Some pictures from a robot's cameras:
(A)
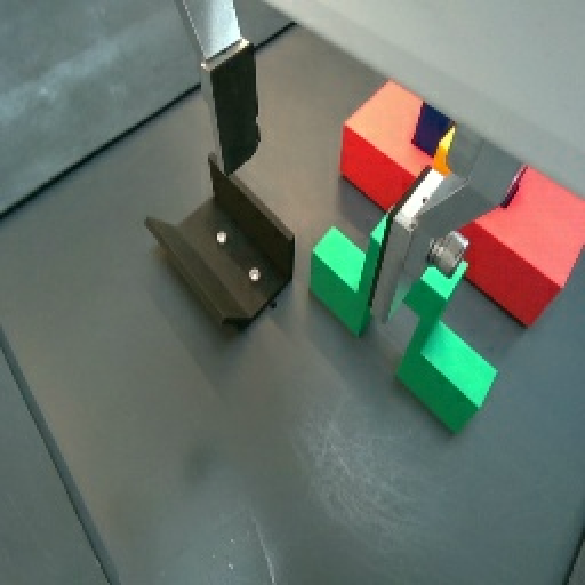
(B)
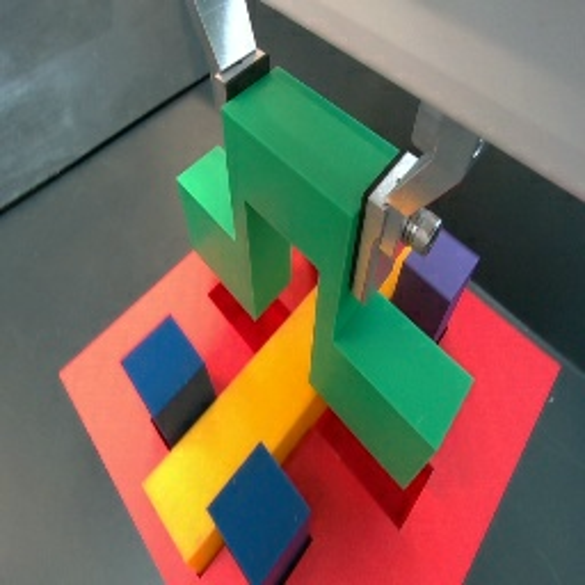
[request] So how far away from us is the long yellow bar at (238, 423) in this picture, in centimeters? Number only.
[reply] 18.4
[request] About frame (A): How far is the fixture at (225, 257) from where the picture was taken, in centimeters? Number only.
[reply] 36.1
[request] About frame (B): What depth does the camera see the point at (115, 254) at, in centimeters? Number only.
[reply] 34.2
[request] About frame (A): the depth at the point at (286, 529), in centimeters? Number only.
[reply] 26.1
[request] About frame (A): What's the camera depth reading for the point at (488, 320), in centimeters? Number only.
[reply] 33.6
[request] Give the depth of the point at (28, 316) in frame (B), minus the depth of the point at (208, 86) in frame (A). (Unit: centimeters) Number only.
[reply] 17.1
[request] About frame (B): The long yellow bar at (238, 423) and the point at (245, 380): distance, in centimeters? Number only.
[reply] 1.8
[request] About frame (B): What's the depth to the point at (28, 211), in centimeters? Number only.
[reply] 37.1
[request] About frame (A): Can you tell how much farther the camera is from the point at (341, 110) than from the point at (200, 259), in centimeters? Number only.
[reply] 12.0
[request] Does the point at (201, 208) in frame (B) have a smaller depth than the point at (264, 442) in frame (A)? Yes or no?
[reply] yes
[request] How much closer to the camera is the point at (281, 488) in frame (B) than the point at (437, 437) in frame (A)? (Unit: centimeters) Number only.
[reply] 14.6
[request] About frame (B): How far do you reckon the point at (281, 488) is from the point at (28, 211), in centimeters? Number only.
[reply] 37.4
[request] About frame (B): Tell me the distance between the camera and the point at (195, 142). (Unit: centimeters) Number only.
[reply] 41.2
